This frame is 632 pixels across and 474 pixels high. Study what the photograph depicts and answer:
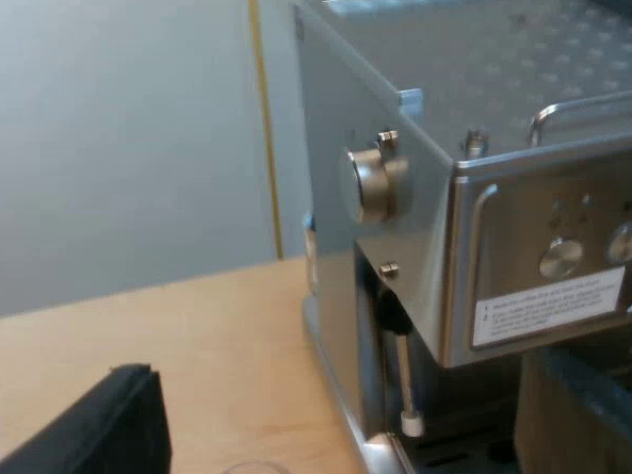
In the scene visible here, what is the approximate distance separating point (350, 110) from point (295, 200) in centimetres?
90.0

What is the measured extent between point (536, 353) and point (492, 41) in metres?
0.248

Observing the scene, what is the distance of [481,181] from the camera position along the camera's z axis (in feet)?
0.761

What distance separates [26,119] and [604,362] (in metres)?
0.904

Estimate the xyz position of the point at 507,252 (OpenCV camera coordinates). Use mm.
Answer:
(73, 6, 247)

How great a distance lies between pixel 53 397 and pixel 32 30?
24.27 inches

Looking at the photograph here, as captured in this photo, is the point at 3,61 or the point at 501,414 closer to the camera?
the point at 501,414

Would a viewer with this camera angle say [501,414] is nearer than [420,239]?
No

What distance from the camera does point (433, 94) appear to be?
0.905 feet

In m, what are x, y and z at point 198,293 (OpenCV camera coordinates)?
(-0.127, 0.061, 0.699)

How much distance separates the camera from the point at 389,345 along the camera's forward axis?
0.419 m

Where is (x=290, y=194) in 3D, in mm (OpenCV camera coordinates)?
(-49, -81, 1232)

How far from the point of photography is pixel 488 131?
245 millimetres

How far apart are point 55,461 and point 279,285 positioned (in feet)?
2.038

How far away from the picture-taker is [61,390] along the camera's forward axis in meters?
0.594

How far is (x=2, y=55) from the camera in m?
0.976

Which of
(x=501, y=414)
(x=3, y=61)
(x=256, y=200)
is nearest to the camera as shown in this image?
(x=501, y=414)

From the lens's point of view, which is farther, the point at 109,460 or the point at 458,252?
the point at 458,252

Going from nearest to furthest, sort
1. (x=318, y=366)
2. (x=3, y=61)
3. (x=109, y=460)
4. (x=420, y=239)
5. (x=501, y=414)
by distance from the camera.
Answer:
(x=109, y=460)
(x=420, y=239)
(x=501, y=414)
(x=318, y=366)
(x=3, y=61)

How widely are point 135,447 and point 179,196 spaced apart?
108.6 cm

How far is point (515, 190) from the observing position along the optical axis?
0.232m

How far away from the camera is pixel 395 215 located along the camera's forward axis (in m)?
0.304

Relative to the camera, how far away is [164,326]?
25.88 inches
